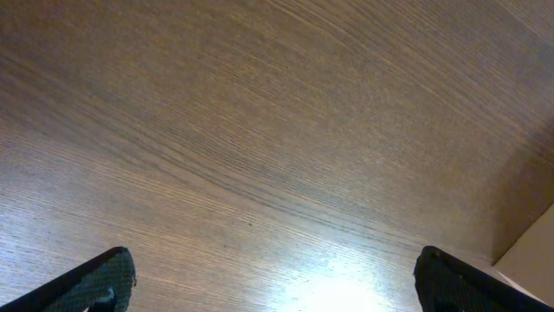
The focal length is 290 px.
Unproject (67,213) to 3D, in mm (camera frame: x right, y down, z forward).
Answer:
(-178, 49, 244)

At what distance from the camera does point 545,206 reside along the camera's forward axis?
35.7cm

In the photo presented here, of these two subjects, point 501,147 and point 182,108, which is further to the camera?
point 501,147

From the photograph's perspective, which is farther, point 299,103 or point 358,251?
point 358,251

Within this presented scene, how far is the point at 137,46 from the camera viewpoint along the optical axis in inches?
8.79

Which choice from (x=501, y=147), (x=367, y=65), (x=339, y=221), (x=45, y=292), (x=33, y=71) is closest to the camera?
(x=45, y=292)

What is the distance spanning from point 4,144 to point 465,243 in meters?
0.470

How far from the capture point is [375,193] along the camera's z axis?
0.302 m

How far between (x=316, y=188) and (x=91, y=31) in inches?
8.95

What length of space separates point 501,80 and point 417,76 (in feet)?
0.331

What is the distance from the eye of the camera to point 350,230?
306 millimetres

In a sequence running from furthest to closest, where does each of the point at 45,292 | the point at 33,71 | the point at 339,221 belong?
the point at 339,221
the point at 33,71
the point at 45,292

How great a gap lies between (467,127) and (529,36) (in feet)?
0.353

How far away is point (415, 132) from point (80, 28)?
304 millimetres

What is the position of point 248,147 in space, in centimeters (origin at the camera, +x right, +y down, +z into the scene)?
(-2.5, -0.8, 26.1)

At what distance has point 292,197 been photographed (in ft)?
0.928

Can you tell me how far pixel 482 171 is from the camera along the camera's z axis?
12.74 inches

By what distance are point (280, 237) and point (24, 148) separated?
0.750 feet

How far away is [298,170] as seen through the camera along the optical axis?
277 mm

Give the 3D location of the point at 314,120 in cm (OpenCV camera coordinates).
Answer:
(3.4, -3.3, 26.7)

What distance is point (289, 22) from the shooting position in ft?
0.792

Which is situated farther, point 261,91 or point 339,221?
point 339,221

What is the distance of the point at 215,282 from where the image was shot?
290mm
